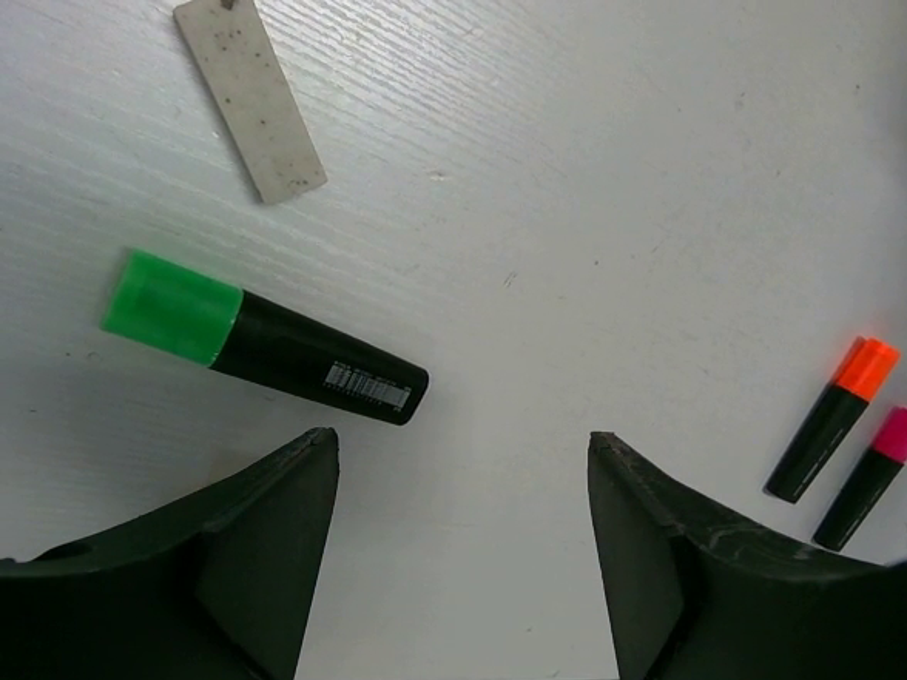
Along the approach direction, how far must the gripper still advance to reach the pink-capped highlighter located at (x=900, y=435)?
Around 5.2 inches to go.
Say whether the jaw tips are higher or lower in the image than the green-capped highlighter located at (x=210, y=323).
In the image, the jaw tips appear lower than the green-capped highlighter located at (x=210, y=323).
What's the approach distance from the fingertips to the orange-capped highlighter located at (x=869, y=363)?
5.4 inches along the approach axis.
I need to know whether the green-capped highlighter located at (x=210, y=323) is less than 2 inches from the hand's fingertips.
no
